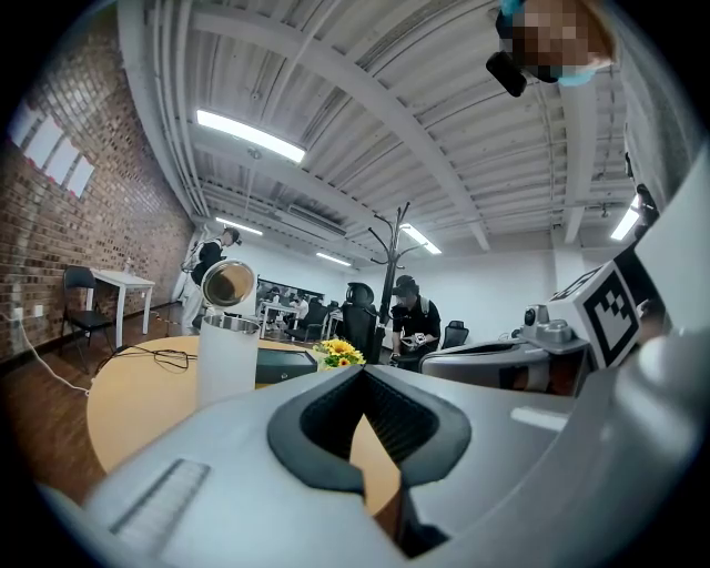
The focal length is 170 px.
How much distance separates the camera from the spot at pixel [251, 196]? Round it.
Approximately 2.9 metres.
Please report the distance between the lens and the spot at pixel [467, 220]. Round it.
Approximately 2.2 metres.
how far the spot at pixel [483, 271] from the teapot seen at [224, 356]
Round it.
Approximately 3.8 metres.
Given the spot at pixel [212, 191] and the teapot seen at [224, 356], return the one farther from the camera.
The spot at pixel [212, 191].
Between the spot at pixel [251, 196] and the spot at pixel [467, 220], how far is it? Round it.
Approximately 4.1 metres.
